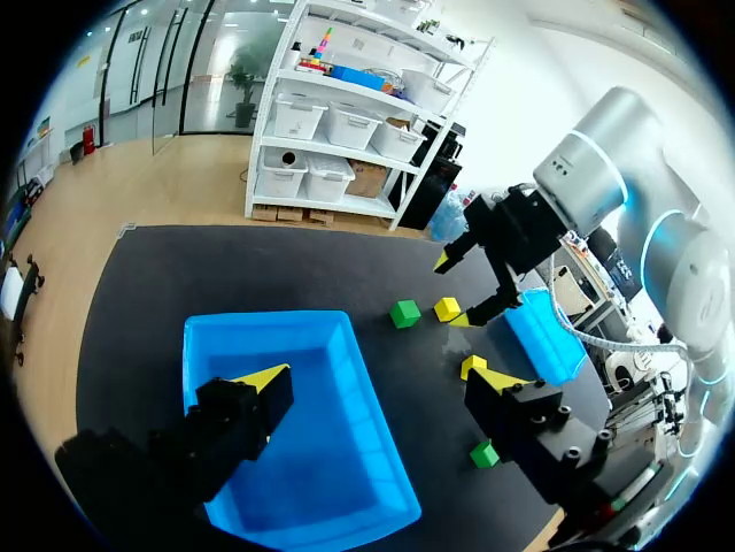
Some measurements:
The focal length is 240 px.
From where the camera is, is the point at x=433, y=281 the more distant one compared to the point at x=271, y=362? Yes
Depth reading at the point at x=306, y=383, in centimeters? Just the number. 25.2
Given the point at x=403, y=430 and the point at x=355, y=464, return the one farther from the camera. point at x=403, y=430
Quick one: depth of the point at x=415, y=284, in centimeters? Just the number. 44.3
Estimate how far the point at x=306, y=383 lies from the point at x=271, y=362 in the physical scene. Measure in centimeters. Just the number. 4.7
